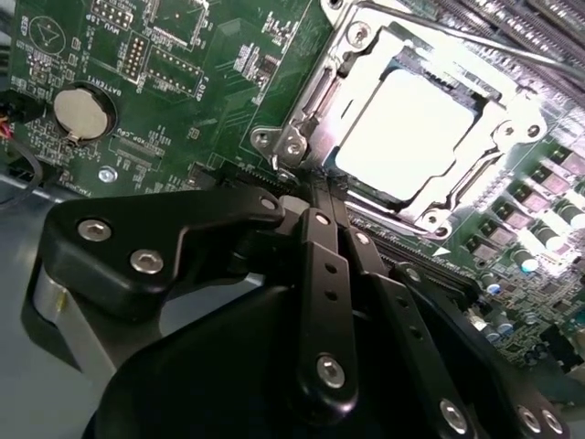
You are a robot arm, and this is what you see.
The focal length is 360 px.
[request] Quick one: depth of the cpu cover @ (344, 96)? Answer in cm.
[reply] about 13.2 centimetres
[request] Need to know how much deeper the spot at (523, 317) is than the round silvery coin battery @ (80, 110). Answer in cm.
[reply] about 6.5 centimetres
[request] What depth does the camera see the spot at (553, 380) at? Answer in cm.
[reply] about 20.4 centimetres
